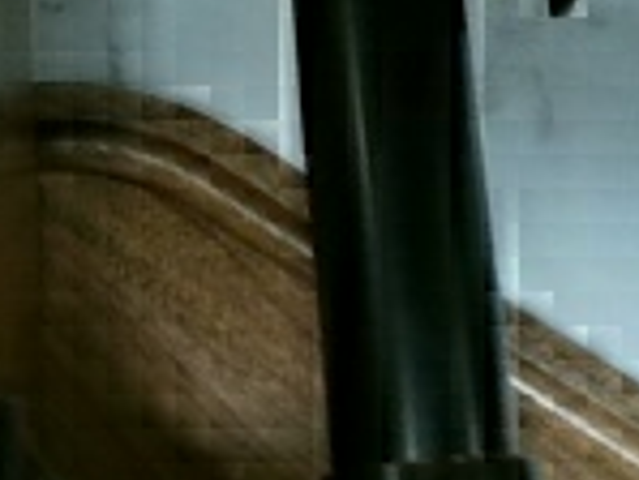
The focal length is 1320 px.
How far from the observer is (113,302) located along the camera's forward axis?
0.216m

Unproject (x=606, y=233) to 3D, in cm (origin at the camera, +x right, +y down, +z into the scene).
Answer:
(5.0, -0.1, 23.3)

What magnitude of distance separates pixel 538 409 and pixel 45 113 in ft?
0.313

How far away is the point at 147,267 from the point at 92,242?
10mm

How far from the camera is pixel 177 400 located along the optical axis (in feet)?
0.698

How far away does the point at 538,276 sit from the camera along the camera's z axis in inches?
9.05

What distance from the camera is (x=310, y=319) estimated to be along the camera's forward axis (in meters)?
0.216

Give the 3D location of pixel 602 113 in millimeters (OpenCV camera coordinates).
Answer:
(51, -23, 238)

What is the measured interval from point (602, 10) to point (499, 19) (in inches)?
0.75

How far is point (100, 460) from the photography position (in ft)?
0.690

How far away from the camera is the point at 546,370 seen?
215mm

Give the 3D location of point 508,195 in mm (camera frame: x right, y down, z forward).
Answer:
(33, -8, 233)

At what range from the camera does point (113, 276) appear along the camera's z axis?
21.7cm

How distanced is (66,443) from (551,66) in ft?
0.354

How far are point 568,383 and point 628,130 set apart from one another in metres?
0.051

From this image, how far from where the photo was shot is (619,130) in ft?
0.778

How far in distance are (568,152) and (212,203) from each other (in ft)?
0.213

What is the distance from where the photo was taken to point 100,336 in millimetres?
215
